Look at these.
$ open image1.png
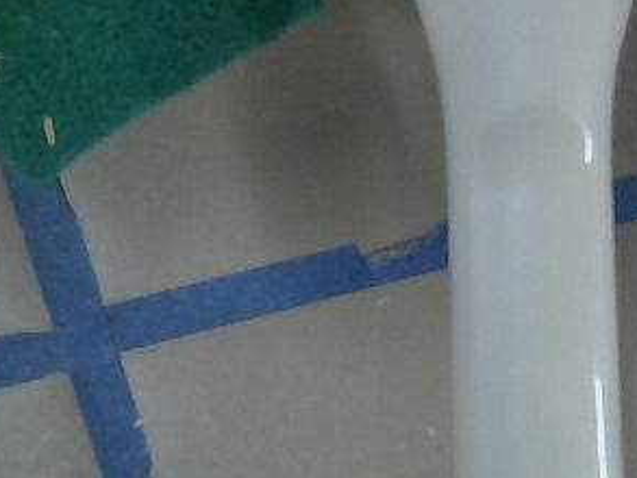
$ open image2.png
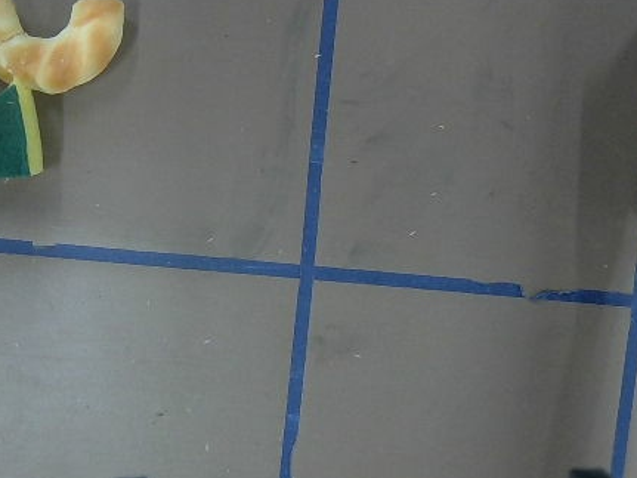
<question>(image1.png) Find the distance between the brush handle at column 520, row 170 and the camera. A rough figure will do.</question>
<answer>13cm</answer>
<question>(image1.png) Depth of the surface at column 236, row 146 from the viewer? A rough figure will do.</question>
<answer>19cm</answer>
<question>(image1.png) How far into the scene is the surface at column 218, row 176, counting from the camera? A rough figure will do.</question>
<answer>20cm</answer>
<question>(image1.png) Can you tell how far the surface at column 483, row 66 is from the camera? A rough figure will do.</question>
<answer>14cm</answer>
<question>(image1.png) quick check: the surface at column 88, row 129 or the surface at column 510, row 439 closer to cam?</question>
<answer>the surface at column 510, row 439</answer>
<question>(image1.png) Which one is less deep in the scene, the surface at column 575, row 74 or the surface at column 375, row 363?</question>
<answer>the surface at column 575, row 74</answer>
